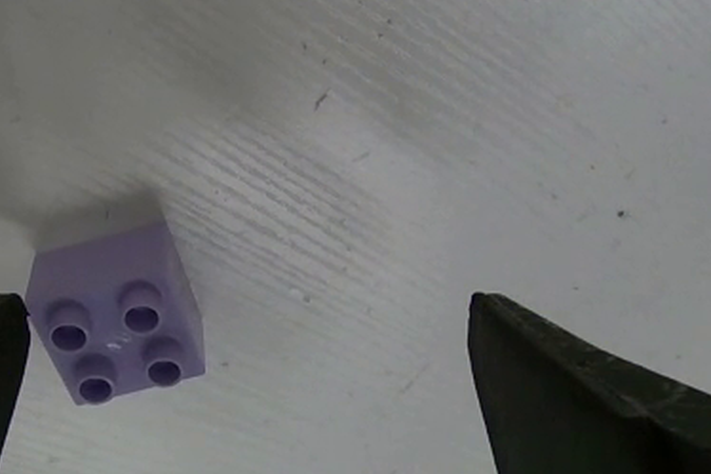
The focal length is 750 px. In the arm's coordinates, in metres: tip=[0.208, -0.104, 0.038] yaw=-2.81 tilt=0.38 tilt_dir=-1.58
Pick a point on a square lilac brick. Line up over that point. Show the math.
Square lilac brick: pixel (111, 303)
Spot straight below the gripper: (230, 238)
Gap right in the image ≈ -0.027 m
Gap up in the image ≈ -0.002 m
Image right, in the arm's axes = (cos(yaw), sin(yaw)) = (cos(-2.81), sin(-2.81)) = (-0.946, -0.326)
Image up, in the arm's axes = (-sin(yaw), cos(yaw)) = (0.326, -0.946)
Move = gap right * image right + gap up * image up = -0.027 * (-0.946, -0.326) + (-0.002) * (0.326, -0.946) = (0.025, 0.011) m
New position = tip + move = (0.208, -0.104) + (0.025, 0.011) = (0.233, -0.093) m
Length of the move = sqrt(0.025^2 + 0.011^2) = 0.027 m
Lined up already (within 0.02 m)? 0.027 >= 0.02, so no
